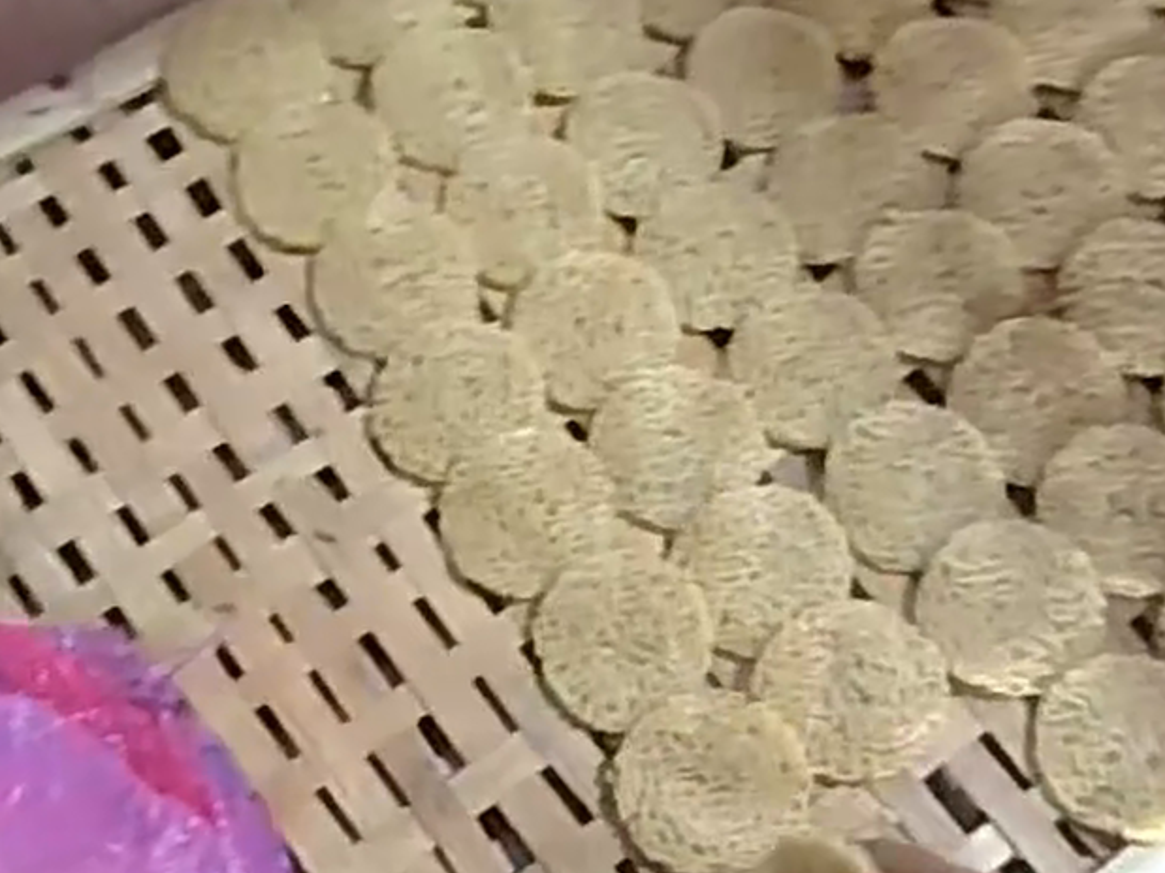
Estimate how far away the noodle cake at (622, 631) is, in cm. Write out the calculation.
Endpoints: (541, 681), (700, 589)
Actual span ≈ 8.3 cm
Apparent span = √((700 - 541)² + (681 - 589)²) = 184 px
Focal length ≈ 1460 px
Depth = focal length · actual span / apparent span = 1460 · 8.3 / 184 = 65.9 cm
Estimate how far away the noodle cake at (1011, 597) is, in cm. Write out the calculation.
Endpoints: (938, 652), (1083, 550)
Actual span ≈ 7.9 cm
Apparent span = √((1083 - 938)² + (652 - 550)²) = 177 px
Depth = focal length · actual span / apparent span = 1460 · 7.9 / 177 = 65.2 cm
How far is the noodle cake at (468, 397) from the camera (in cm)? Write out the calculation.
Endpoints: (375, 446), (526, 348)
Actual span ≈ 8.6 cm
Apparent span = √((526 - 375)² + (446 - 348)²) = 180 px
Depth = focal length · actual span / apparent span = 1460 · 8.6 / 180 = 69.8 cm
